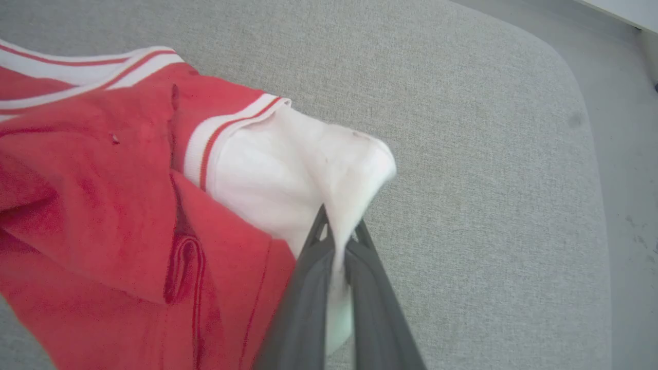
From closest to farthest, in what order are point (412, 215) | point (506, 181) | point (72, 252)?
point (72, 252) → point (412, 215) → point (506, 181)

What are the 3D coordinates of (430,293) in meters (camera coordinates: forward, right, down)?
(0.165, 0.065, 0.072)

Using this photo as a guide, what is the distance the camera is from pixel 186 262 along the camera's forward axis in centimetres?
12.3

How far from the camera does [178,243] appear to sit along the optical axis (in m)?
0.119

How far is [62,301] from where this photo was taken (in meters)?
0.113

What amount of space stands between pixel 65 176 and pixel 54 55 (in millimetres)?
121

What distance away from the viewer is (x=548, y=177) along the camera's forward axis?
21.2 cm

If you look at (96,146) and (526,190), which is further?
(526,190)

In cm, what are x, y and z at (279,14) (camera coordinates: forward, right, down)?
(20.9, -4.2, -14.2)

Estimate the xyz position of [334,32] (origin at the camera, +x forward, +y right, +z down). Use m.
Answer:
(0.213, 0.004, -0.128)

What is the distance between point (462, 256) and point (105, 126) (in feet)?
0.747

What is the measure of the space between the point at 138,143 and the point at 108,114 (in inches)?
1.03

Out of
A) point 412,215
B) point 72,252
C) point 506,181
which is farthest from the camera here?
point 506,181

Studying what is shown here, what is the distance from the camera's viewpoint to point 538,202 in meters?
0.203

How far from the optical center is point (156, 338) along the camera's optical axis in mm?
114

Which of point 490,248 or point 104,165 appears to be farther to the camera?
point 490,248

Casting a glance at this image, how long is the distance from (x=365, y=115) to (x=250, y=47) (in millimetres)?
102

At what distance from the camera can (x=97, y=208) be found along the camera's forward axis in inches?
4.39

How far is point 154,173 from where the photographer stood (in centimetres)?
11.9

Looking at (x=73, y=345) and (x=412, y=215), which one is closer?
(x=73, y=345)

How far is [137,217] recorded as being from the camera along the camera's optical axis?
115 mm

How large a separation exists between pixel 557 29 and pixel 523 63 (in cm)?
97.2

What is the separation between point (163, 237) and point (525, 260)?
0.235 m
